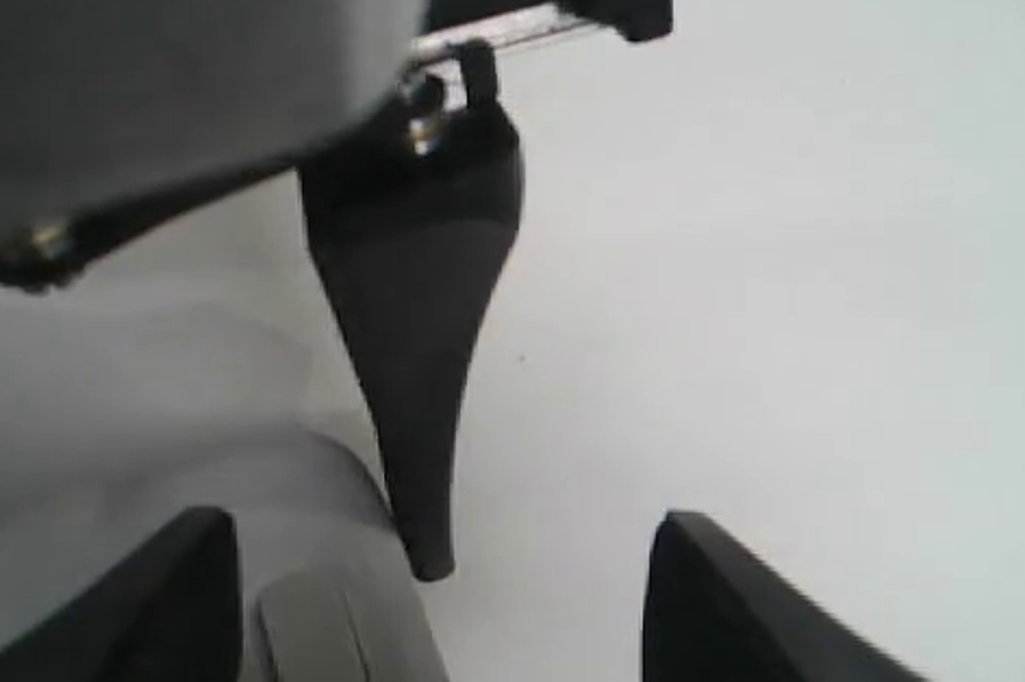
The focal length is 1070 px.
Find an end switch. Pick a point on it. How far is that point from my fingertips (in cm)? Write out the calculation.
Where the fingertips would meet: at (444, 642), depth ≈ 12.0 cm
End switch: at (313, 650), depth ≈ 14.5 cm
Forward = object depth - fingertip depth = 14.5 - 12.0 = 2.5 cm
Right of the fingertips ≈ -1.7 cm
Down from the fingertips ≈ 0.8 cm
Total distance = √(forward² + right² + down²) = √(2.5² + (-1.7)² + 0.8²) = 3.1 cm
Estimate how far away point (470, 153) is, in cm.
11.5
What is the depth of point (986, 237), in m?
0.22
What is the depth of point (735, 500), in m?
0.19
